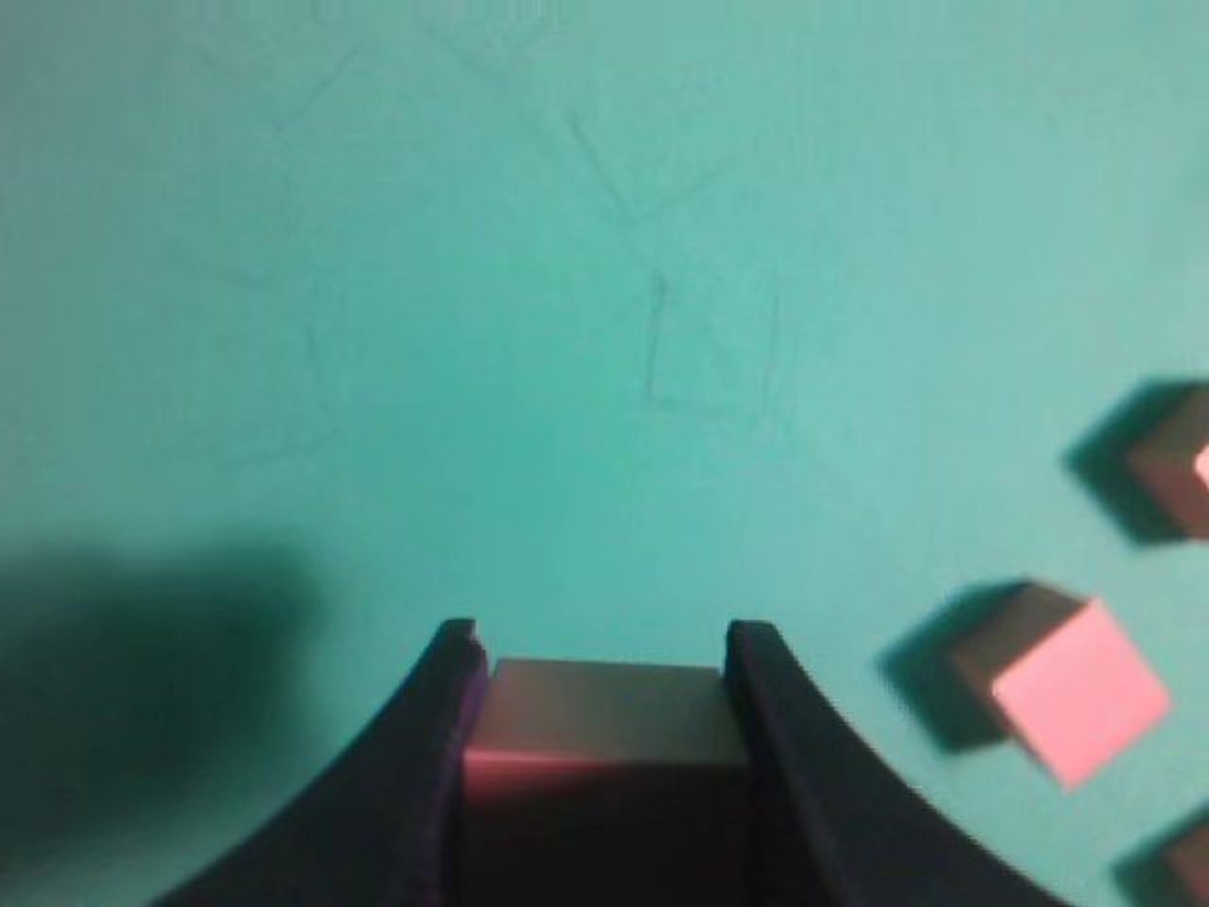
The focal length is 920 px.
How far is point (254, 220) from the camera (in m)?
0.23
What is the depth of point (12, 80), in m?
0.23
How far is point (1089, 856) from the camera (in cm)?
23.9
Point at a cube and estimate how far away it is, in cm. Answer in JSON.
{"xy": [1060, 675], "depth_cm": 20.7}
